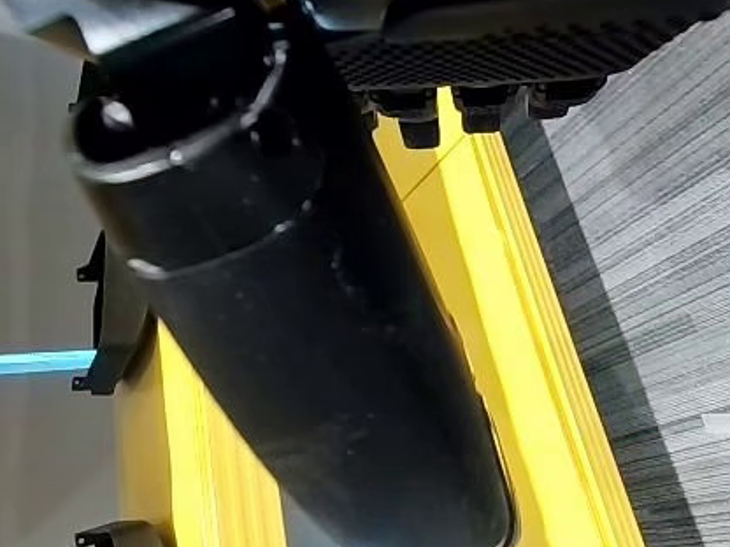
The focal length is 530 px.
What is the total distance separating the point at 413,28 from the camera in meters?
0.055

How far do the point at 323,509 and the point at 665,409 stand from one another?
2.682 ft

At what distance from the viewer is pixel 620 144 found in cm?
82.5

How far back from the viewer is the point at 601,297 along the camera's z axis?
2.769ft

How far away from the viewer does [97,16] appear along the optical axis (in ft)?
0.168

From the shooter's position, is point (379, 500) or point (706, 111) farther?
point (706, 111)

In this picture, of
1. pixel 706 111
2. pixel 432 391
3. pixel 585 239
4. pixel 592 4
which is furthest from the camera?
pixel 585 239

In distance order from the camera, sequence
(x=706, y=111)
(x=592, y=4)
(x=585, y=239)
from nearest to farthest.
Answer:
1. (x=592, y=4)
2. (x=706, y=111)
3. (x=585, y=239)

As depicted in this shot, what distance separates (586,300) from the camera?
2.847 feet

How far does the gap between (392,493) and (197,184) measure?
0.053 metres

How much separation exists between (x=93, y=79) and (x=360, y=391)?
0.044m

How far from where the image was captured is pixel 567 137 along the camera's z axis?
0.916 metres

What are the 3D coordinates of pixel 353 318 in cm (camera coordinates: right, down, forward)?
(-0.1, 0.5, 6.3)

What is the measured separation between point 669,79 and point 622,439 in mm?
563

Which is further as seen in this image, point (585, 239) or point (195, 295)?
point (585, 239)

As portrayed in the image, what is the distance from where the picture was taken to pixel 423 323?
0.069 meters

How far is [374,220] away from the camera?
0.201 feet

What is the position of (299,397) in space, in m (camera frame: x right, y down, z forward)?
(-0.008, 0.015, 0.068)

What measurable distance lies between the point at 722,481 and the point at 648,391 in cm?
15.0

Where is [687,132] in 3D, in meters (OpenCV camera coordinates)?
(0.475, -0.210, 0.729)

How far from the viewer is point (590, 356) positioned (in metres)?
0.856
